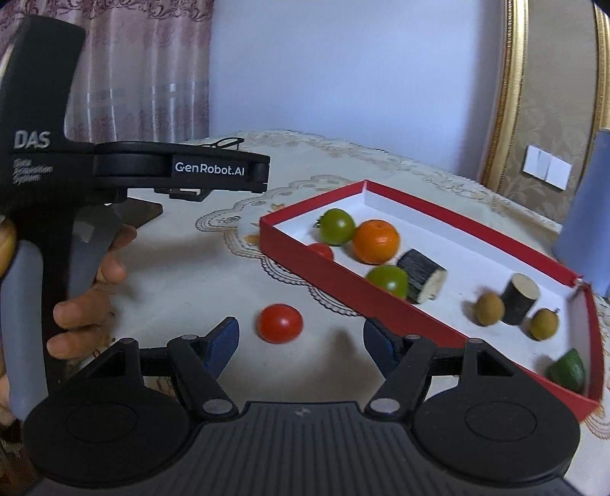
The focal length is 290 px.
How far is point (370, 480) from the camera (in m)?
0.036
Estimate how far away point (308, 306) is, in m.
0.209
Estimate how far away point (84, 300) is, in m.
0.115
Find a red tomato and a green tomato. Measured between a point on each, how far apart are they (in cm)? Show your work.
Red tomato: pixel (280, 322), depth ≈ 16.9 cm
Green tomato: pixel (337, 226), depth ≈ 26.6 cm
Gap in the image plane ≈ 8.2 cm
Depth gap = 26.6 − 16.9 = 9.7 cm
Total distance = √(gap in the image plane² + depth gap²) = √(8.2² + 9.7²) = 12.7 cm
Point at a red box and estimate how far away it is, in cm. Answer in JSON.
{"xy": [335, 279], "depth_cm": 20.5}
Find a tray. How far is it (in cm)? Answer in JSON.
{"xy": [479, 259], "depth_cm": 27.7}
